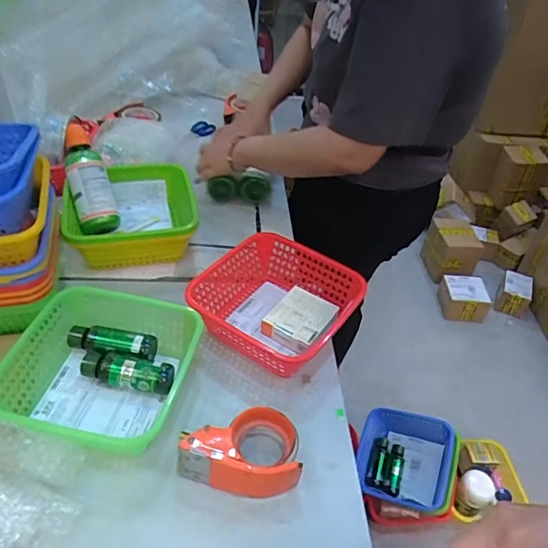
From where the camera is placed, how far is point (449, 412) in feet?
5.771

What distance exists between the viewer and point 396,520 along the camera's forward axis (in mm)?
1288

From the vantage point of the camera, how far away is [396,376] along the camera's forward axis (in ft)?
5.875

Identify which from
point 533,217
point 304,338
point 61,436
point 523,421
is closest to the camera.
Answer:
point 61,436

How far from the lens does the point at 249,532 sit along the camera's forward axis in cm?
55.3

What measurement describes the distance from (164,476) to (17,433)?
179mm

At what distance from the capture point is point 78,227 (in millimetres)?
853

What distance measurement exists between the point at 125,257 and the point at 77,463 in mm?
372

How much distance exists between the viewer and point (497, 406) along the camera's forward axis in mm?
1741

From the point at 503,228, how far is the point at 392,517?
1534 mm

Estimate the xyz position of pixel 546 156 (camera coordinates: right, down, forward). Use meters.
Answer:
(1.381, -0.594, 2.448)

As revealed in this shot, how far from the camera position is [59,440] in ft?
1.749

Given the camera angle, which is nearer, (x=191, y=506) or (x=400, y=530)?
(x=191, y=506)

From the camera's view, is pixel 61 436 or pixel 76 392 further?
pixel 76 392

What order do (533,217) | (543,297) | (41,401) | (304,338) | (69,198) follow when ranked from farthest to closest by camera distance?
(533,217), (543,297), (69,198), (304,338), (41,401)

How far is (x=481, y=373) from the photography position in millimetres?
1843

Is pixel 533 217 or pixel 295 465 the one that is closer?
pixel 295 465

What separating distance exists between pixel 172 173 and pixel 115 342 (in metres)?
0.370

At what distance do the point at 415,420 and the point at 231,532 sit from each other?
0.870 m

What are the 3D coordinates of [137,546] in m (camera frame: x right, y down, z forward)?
(-0.152, 0.301, 0.534)

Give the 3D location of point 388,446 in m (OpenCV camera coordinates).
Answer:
(0.311, 0.467, 1.310)

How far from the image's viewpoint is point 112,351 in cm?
68.2

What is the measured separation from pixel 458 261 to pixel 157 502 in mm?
1840
